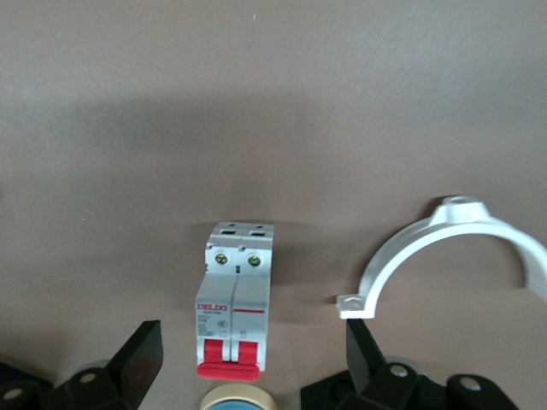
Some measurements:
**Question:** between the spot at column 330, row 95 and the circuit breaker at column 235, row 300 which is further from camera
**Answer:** I'd go with the spot at column 330, row 95.

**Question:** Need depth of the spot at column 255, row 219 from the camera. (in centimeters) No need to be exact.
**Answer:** Estimated at 22 centimeters.

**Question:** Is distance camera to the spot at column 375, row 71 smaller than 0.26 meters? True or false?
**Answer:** True

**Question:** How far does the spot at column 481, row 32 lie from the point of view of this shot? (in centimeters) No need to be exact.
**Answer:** I'd say 18 centimeters.

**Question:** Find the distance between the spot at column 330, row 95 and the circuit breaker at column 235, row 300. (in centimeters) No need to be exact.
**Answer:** Roughly 12 centimeters.

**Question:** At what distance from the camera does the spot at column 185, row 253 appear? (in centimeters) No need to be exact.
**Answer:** 23 centimeters.

